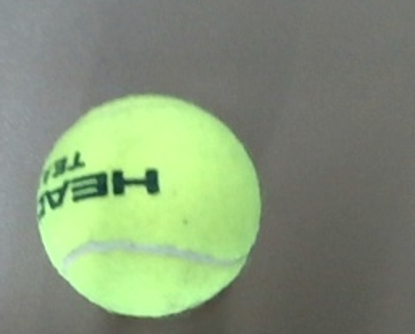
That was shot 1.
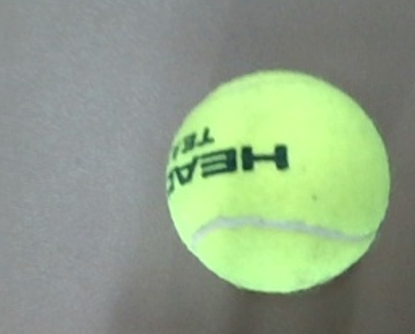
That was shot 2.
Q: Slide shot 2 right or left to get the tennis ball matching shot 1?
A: left
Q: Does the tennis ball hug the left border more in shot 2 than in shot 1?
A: no
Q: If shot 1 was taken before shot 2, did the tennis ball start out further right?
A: no
